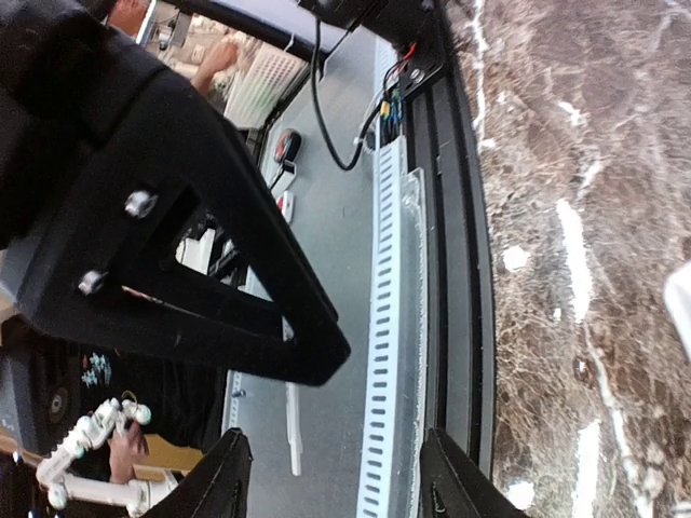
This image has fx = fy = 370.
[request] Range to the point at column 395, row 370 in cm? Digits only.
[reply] 27.8
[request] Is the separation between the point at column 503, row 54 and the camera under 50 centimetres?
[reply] Yes.
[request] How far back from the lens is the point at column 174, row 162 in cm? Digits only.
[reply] 6.3
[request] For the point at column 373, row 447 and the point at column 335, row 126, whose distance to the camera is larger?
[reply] point at column 335, row 126
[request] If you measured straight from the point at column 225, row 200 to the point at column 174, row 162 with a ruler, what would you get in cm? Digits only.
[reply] 1.3
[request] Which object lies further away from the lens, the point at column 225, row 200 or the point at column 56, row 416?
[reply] point at column 56, row 416
